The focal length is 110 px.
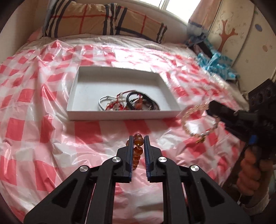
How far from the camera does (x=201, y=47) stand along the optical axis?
1065 millimetres

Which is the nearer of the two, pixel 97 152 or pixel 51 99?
pixel 97 152

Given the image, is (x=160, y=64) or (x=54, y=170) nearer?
(x=54, y=170)

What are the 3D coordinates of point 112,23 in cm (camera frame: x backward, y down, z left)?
(-66.0, -75.8, 21.5)

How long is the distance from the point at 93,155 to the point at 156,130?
0.515 ft

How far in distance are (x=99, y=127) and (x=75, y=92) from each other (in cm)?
13.1

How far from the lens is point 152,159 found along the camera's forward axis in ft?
0.266

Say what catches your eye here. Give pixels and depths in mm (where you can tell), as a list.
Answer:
- amber bead bracelet (138, 148)
- white tray (120, 115): 233 mm
- striped pillow (103, 20)
- red-checked plastic sheet (43, 120)

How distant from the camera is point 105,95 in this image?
11.14 inches

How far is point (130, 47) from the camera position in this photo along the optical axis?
2.148 feet

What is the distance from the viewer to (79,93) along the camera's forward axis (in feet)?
0.852

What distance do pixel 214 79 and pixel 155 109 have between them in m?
0.824

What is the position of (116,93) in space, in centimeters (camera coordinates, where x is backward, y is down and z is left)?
(-29.8, -5.3, 5.9)

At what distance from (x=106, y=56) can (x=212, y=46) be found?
1.452 meters

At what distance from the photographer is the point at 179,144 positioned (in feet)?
0.737

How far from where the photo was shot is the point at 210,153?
0.221 meters

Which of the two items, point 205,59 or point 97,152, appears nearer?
point 97,152

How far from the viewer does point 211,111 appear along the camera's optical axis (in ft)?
0.371
